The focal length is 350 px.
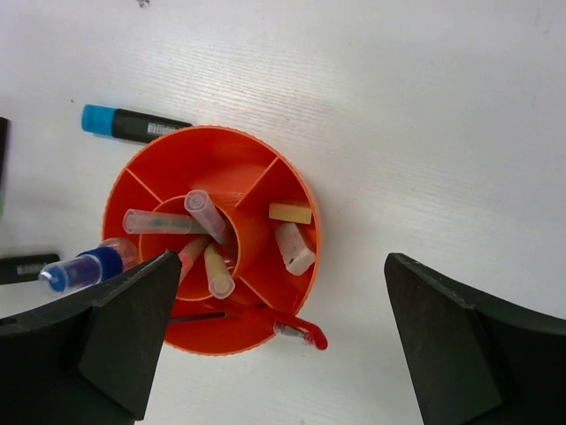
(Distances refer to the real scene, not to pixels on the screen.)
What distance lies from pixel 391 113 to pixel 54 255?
1.128ft

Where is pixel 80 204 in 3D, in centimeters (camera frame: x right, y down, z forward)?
(-19.6, -0.6, 34.0)

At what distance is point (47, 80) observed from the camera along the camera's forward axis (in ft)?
1.11

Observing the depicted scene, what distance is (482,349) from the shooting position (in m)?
0.08

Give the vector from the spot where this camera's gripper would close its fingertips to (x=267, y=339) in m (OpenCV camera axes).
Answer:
(-0.008, 0.060, 0.069)

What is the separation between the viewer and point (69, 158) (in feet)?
1.11

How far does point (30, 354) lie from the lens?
0.06 m

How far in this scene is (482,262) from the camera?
0.930 ft

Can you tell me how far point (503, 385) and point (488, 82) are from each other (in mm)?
278

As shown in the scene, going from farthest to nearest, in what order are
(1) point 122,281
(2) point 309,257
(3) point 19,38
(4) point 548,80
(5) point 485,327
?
(3) point 19,38, (4) point 548,80, (2) point 309,257, (1) point 122,281, (5) point 485,327

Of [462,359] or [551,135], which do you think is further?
[551,135]

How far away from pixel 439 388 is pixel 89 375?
3.65 inches

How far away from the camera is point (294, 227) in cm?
25.6

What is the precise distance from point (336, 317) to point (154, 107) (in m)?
0.25

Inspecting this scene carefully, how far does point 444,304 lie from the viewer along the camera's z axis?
9.4 cm

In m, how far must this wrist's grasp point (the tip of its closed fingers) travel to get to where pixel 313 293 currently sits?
0.17

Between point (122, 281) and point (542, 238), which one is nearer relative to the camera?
point (122, 281)

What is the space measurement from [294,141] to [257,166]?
40mm

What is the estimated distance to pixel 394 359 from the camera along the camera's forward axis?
29.8 cm

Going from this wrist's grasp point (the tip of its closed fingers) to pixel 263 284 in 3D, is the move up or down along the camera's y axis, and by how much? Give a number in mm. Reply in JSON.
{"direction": "down", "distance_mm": 27}

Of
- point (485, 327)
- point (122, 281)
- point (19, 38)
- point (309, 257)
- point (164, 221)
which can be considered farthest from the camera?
point (19, 38)

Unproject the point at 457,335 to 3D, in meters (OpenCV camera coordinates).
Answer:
(0.045, 0.031, 0.087)

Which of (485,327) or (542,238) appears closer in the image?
(485,327)

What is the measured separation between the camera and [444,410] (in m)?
0.09

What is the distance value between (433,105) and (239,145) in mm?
163

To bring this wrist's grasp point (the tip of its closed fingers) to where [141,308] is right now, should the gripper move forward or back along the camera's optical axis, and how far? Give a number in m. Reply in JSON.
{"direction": "back", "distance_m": 0.038}

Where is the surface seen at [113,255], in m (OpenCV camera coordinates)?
(-0.097, 0.026, 0.201)
